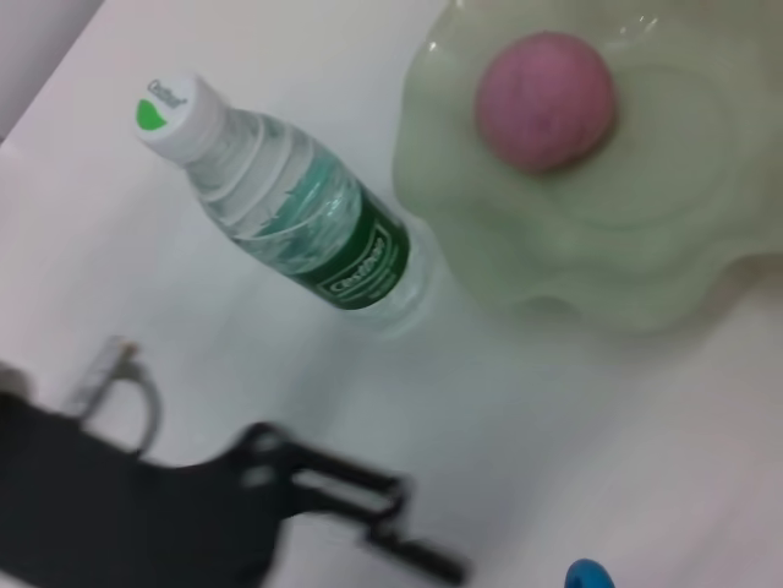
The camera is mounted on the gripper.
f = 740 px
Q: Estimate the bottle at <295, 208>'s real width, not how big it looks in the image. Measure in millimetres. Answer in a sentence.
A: The span of the bottle at <295, 208> from edge to edge is 58 millimetres.
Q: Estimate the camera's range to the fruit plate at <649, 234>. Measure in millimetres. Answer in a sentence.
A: Along the camera's viewing axis, the fruit plate at <649, 234> is 352 millimetres out.
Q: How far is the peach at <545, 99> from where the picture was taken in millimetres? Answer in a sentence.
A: Seen from the camera, the peach at <545, 99> lies at a depth of 344 millimetres.
